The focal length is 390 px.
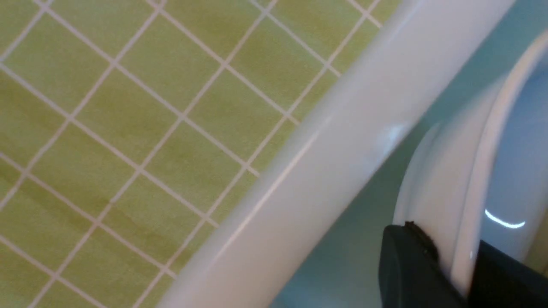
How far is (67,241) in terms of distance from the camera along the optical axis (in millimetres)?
227

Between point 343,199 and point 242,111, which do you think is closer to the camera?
point 343,199

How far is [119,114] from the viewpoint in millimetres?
224

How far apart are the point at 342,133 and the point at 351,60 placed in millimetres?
134

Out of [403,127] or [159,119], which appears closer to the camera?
[403,127]

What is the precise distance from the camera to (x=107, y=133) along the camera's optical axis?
0.737 feet

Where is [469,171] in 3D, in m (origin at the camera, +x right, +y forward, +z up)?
(0.048, 0.095, -0.003)

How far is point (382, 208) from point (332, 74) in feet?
0.297

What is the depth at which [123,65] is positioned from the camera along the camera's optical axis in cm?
22.3

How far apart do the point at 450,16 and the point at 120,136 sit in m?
0.182

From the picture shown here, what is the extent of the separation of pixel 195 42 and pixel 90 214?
118mm

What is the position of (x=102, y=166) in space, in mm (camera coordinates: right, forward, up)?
(-100, 225, -5)

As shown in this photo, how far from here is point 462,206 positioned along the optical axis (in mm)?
95

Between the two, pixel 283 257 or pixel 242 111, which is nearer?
pixel 283 257

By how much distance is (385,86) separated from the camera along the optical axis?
116mm

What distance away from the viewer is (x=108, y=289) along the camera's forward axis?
23.1cm

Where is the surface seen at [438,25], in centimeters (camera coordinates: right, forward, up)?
(4.9, 11.8, 4.0)

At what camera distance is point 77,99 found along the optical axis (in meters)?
0.221

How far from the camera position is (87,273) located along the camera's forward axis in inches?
9.01

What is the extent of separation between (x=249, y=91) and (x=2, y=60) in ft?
0.453

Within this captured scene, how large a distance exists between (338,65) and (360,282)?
138 millimetres
